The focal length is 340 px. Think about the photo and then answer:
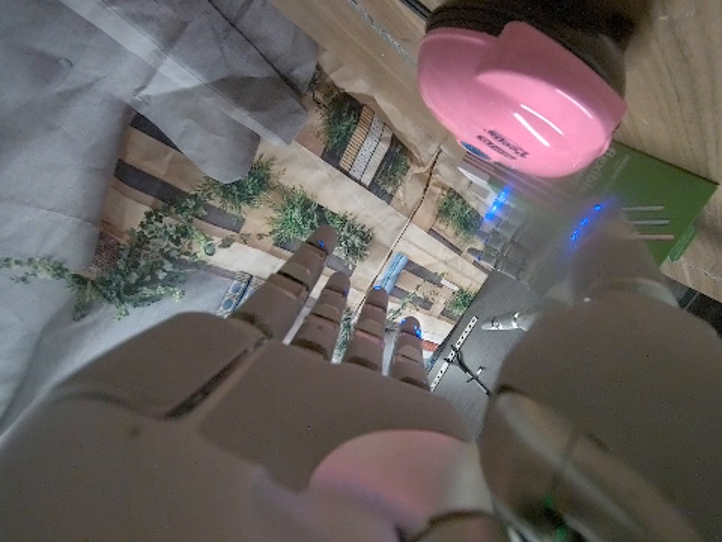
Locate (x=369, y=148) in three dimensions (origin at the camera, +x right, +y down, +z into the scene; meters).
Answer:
(0.020, -0.232, 0.703)

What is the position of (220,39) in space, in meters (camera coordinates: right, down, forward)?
(-0.208, -0.319, 0.538)

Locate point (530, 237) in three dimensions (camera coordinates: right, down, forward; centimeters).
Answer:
(23.8, -4.3, 45.3)

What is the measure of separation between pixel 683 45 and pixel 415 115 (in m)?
0.53

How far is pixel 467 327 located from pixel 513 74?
7.659 feet

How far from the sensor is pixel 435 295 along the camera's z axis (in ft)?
3.43

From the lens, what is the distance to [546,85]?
12.9 centimetres

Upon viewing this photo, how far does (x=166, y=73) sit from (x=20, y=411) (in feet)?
1.92

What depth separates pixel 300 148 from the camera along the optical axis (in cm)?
63.1

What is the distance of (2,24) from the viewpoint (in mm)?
431

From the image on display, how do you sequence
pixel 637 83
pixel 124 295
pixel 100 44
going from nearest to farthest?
pixel 637 83 → pixel 100 44 → pixel 124 295

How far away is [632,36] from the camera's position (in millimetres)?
164

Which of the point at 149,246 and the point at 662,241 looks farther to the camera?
the point at 149,246

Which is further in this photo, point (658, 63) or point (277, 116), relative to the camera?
point (277, 116)

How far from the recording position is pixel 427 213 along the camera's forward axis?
33.99 inches

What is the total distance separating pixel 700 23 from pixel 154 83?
0.61 meters

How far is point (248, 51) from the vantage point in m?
0.56

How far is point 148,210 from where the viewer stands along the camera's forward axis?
0.58 m

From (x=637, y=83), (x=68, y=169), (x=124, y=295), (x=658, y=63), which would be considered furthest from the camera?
(x=124, y=295)

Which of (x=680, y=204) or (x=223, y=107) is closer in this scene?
(x=680, y=204)

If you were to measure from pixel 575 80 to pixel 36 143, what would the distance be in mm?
638

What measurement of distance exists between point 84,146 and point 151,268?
18.3 cm

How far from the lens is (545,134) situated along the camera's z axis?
0.15m
